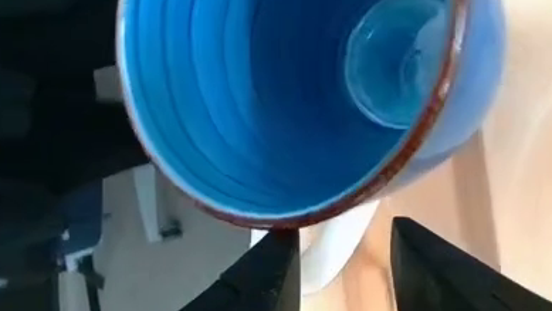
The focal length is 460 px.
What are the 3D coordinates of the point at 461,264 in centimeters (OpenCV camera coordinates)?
(3.2, 1.9, 7.8)

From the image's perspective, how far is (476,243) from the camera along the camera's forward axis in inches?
6.70

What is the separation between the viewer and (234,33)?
131mm

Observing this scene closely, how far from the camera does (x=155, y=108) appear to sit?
118mm

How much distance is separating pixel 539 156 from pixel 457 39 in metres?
0.111

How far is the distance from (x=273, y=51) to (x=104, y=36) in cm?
62.1

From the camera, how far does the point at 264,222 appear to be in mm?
92

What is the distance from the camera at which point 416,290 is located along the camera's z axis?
0.083m

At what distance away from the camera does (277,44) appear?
13.8 centimetres

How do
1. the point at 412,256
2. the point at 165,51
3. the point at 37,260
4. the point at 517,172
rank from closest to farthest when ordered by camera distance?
the point at 412,256 → the point at 165,51 → the point at 517,172 → the point at 37,260

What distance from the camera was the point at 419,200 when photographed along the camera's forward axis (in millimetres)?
182

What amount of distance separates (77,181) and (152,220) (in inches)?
33.37

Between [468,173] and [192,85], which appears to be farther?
[468,173]

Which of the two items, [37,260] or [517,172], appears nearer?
[517,172]

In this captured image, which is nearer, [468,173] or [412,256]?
[412,256]

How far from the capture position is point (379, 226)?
0.634ft

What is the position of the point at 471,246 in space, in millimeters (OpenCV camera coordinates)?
(75, 35, 171)

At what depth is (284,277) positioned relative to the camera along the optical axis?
7.4cm

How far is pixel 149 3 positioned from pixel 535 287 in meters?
0.157

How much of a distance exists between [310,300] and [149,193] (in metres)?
1.392

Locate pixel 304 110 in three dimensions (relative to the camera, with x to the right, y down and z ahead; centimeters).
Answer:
(0.9, -1.4, 14.1)

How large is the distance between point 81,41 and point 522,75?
2.102 feet

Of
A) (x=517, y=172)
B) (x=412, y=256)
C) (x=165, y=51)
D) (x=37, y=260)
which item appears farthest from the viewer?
(x=37, y=260)
